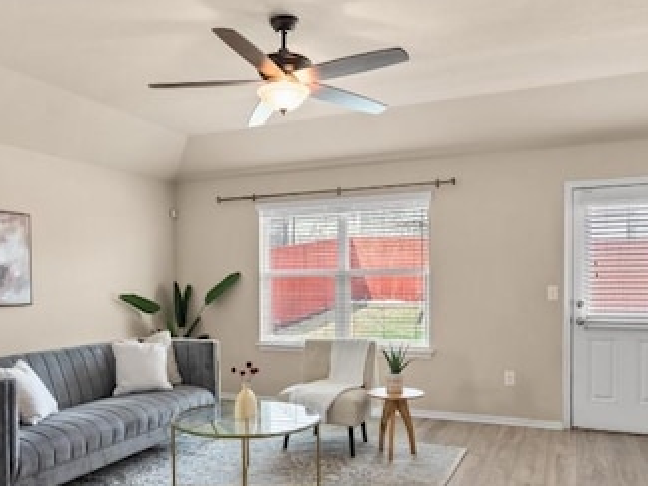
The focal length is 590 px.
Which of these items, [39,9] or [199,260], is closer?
[39,9]

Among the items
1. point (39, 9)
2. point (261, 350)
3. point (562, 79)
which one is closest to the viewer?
point (39, 9)

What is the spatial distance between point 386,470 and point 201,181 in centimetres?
395

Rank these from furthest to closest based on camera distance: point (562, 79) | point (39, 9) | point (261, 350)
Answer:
point (261, 350) → point (562, 79) → point (39, 9)

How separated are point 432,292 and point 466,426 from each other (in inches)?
49.2

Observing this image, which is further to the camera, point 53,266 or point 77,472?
point 53,266

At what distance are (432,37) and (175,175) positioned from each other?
12.2 ft

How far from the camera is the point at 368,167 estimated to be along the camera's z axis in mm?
5871

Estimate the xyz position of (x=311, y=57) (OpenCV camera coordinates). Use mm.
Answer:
(-90, -1185, 3938)

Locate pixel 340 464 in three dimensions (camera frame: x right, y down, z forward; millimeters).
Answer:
(104, 1521, 3943)

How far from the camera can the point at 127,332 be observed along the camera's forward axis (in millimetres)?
5898

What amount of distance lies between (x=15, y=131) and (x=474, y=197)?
392 centimetres

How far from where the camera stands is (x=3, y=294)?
451cm

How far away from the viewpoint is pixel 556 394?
512 centimetres

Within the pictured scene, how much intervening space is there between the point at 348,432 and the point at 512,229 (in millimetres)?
2326

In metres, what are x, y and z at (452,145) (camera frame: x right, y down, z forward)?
(1.13, -0.85, 5.45)

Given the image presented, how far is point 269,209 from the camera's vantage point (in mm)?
6308

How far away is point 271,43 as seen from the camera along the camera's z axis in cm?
368

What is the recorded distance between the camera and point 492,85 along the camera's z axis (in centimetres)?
465

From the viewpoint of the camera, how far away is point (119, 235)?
19.1 ft

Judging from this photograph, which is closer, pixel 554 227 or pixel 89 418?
pixel 89 418

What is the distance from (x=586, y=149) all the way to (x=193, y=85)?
351 centimetres

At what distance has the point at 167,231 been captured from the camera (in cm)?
658
